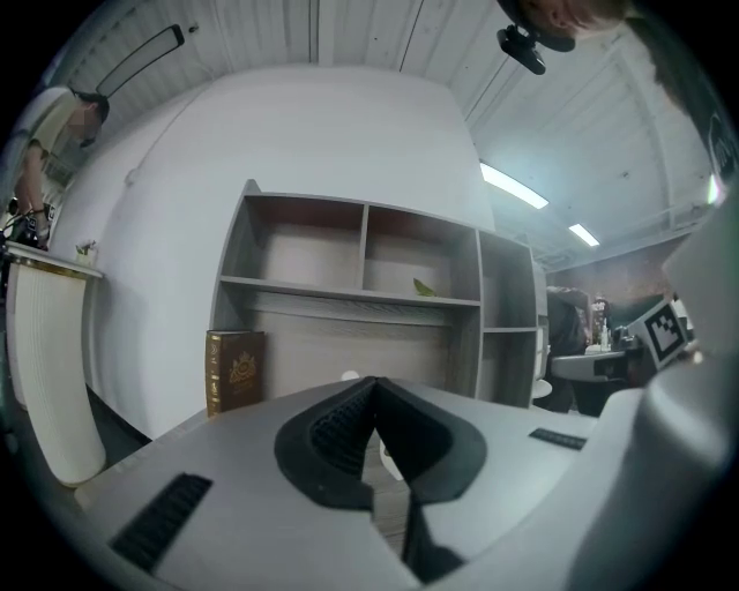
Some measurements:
How far back from the lens is the spot @ [424, 286]? Answer in inches.
About 18.0 in.
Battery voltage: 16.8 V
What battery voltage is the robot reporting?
The robot's battery voltage reads 16.8 V.
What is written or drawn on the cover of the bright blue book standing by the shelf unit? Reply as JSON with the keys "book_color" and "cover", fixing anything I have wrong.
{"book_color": "brown, not bright blue", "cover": "a gold emblem"}
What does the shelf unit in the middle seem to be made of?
Grey wood or wood-effect board
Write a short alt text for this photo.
A fisheye view past a dark gripper toward a mostly empty shelf unit against a white wall, with people working in the room around it.
